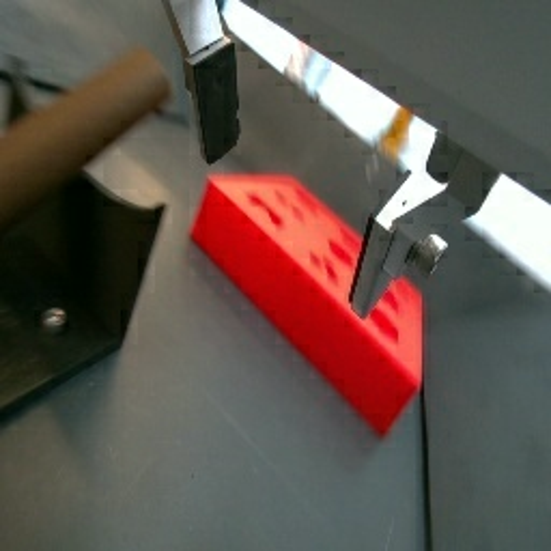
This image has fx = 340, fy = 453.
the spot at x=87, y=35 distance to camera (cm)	43.5
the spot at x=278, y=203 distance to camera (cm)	38.7
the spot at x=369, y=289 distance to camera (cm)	11.5
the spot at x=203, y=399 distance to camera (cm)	20.7
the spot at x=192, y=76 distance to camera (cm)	13.9
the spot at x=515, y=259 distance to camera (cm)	48.2
